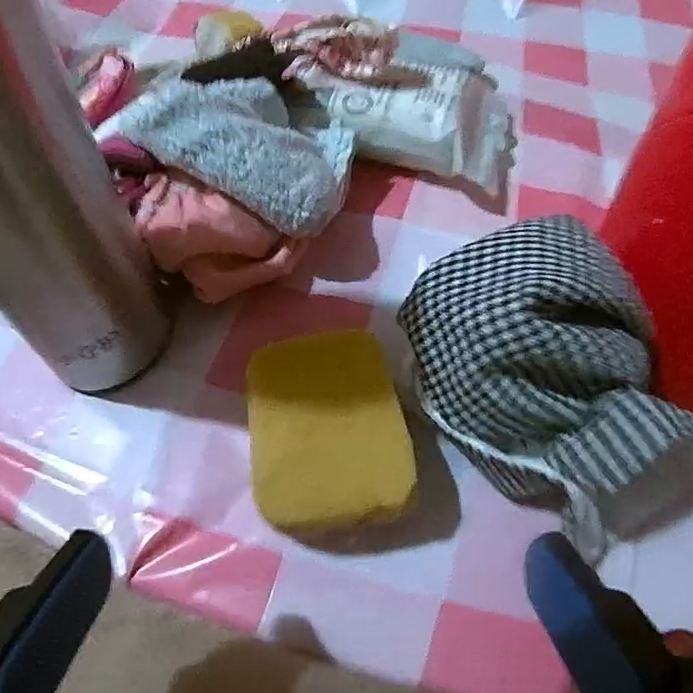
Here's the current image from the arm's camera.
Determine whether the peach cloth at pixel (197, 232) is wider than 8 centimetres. No.
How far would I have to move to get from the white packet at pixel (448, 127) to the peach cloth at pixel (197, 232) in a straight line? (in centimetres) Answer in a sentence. The distance from the white packet at pixel (448, 127) to the peach cloth at pixel (197, 232) is 13.3 centimetres.
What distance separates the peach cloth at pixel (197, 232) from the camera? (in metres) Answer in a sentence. From the lens, the peach cloth at pixel (197, 232) is about 0.194 metres away.
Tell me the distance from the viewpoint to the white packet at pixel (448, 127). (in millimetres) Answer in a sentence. In camera coordinates, the white packet at pixel (448, 127) has a depth of 224 millimetres.
